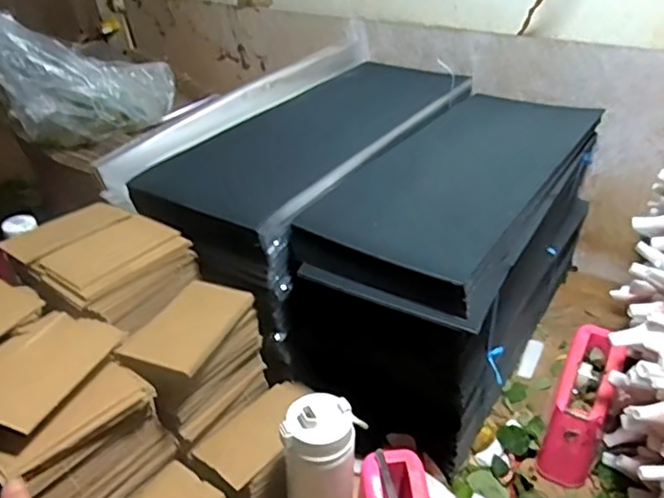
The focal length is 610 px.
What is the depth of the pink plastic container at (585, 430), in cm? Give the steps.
Edge pixels: (604, 328), (558, 484)
Actual span ≈ 21.1 cm
Apparent span = √((604 - 558)² + (484 - 328)²) = 163 px
Depth = focal length × actual span / apparent span = 610 × 21.1 / 163 = 79.0 cm
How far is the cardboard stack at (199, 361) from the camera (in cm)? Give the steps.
Edge pixels: (150, 384), (252, 294)
Actual span ≈ 15.4 cm
Apparent span = √((252 - 150)² + (384 - 294)²) = 136 px
Depth = focal length × actual span / apparent span = 610 × 15.4 / 136 = 69.1 cm
